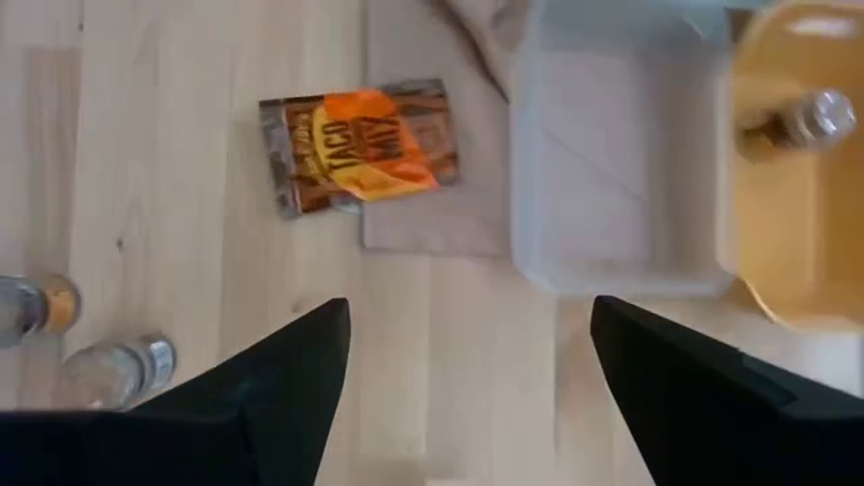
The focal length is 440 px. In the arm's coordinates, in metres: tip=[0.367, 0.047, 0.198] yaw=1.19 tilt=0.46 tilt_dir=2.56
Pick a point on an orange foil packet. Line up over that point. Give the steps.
Orange foil packet: pixel (361, 141)
Going straight down, the gripper lands at: (420, 294)
Gap right in the image ~ -0.042 m
Gap up in the image ~ 0.103 m
Image right, in the arm's axes = (cos(yaw), sin(yaw)) = (cos(1.19), sin(1.19)) = (0.372, 0.928)
Image up, in the arm's axes = (-sin(yaw), cos(yaw)) = (-0.928, 0.372)
Move = gap right * image right + gap up * image up = -0.042 * (0.372, 0.928) + 0.103 * (-0.928, 0.372) = (-0.111, -0.001) m
New position = tip + move = (0.367, 0.047) + (-0.111, -0.001) = (0.256, 0.046) m
Distance to move = sqrt((-0.111)**2 + (-0.001)**2) = 0.111 m
Lined up to begin with (within 0.02 m)? 0.111 >= 0.02, so no
